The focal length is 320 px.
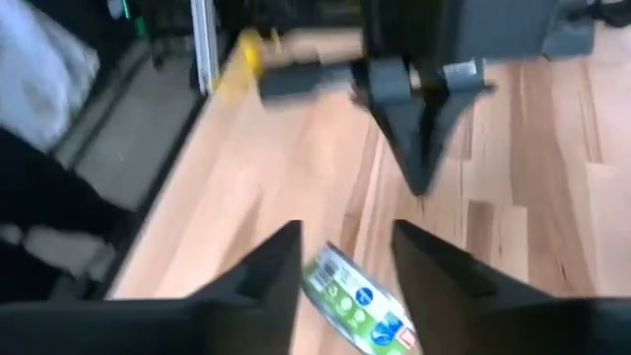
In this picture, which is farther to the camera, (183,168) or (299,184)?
(183,168)

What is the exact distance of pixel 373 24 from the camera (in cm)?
16.7

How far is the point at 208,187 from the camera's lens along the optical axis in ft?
1.134

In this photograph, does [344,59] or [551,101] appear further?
[551,101]

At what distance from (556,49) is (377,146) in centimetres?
17.6

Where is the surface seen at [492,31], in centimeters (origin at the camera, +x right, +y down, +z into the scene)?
(6.3, -5.4, 11.7)

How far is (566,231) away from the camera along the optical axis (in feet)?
0.802

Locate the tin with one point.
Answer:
[357,303]

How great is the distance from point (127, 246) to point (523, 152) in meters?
0.397

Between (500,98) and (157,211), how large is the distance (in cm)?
37.5

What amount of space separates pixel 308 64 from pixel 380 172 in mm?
168

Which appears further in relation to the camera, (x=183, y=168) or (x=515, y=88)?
(x=183, y=168)

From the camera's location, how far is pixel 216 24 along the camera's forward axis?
42.0 centimetres

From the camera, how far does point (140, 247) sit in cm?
32.8

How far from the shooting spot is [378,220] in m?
0.284

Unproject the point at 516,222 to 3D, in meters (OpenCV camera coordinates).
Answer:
(0.157, 0.035, 0.256)

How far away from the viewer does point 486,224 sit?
26.1 cm

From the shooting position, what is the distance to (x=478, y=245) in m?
0.255
